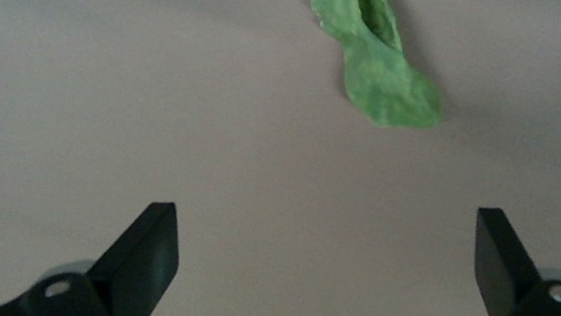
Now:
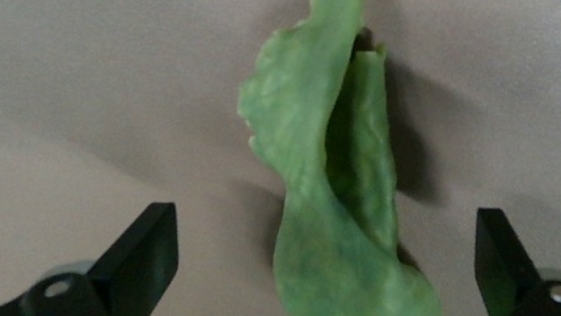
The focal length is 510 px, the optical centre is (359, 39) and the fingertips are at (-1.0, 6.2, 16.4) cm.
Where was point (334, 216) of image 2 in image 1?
[371, 39]
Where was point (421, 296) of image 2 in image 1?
[422, 74]
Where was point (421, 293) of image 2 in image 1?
[421, 72]
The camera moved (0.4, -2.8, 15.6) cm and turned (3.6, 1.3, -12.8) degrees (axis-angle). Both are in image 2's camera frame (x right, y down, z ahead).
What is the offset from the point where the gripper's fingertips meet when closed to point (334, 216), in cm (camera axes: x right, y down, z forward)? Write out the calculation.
In image 1: (371, 39)
Lens distortion: small
Corrected for the turn = (371, 39) rotated by (-3.6, -1.3, 12.8) degrees = (356, 72)
Shift in y = 72 − 216 = -144 px
Pixels from centre = 72 − 39 = 33 px
Depth = (focal length × move down − pixels from centre × move ahead) ÷ shift = (510 × (-2.8) − 33 × 15.6) ÷ (-144) = (-1428 − 514.8) ÷ (-144) = -1942.8 ÷ (-144) = 13.5 cm
Right of the camera = (x − centre x) × depth ÷ focal length = (334 − 359) × 13.5 ÷ 510 = -0.7 cm
Down from the camera = (y − centre y) × depth ÷ focal length = (216 − 39) × 13.5 ÷ 510 = 4.7 cm
Offset = (right, down, depth) − fingertips = (-0.7, 4.7, 13.5) − (-1.0, 6.2, 16.4) = (0.3, -1.5, -2.9) cm
Would the fingertips close on that exact spot? maybe
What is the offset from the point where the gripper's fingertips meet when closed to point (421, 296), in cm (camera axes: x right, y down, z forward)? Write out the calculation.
In image 1: (422, 74)
Lens distortion: small
Corrected for the turn = (422, 74) rotated by (-3.6, -1.3, 12.8) degrees = (398, 118)
Shift in y = 118 − 296 = -178 px
Pixels from centre = 118 − 39 = 79 px
Depth = (focal length × move down − pixels from centre × move ahead) ÷ shift = (510 × (-2.8) − 79 × 15.6) ÷ (-178) = (-1428 − 1232.4) ÷ (-178) = -2660.4 ÷ (-178) = 14.9 cm
Right of the camera = (x − centre x) × depth ÷ focal length = (421 − 359) × 14.9 ÷ 510 = 1.8 cm
Down from the camera = (y − centre y) × depth ÷ focal length = (296 − 39) × 14.9 ÷ 510 = 7.5 cm
Offset = (right, down, depth) − fingertips = (1.8, 7.5, 14.9) − (-1.0, 6.2, 16.4) = (2.8, 1.3, -1.5) cm
Would the fingertips close on that exact spot? maybe
